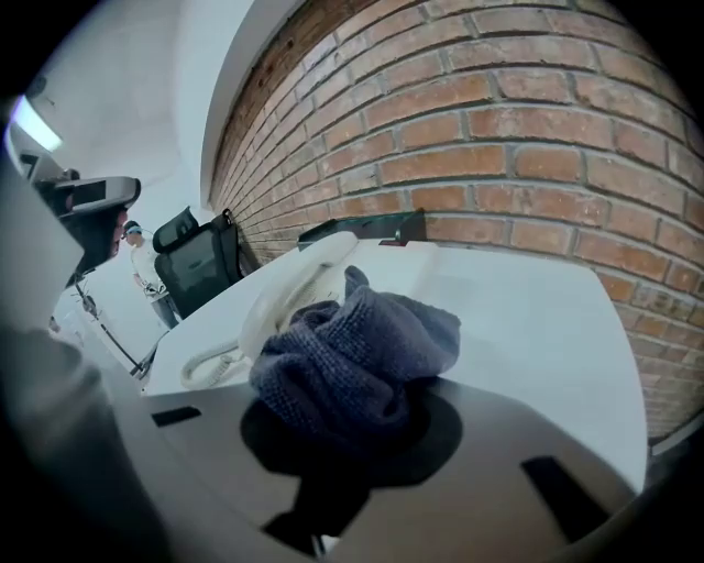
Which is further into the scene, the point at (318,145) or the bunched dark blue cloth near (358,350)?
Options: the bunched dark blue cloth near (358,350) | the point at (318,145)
the point at (318,145)

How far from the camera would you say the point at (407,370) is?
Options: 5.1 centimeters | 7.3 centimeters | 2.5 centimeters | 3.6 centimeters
7.3 centimeters

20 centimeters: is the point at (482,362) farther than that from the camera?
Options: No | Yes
No

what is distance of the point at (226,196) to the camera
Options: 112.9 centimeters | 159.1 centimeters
112.9 centimeters

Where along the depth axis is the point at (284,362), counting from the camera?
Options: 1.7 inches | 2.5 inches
2.5 inches

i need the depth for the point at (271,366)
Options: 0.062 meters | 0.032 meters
0.062 meters

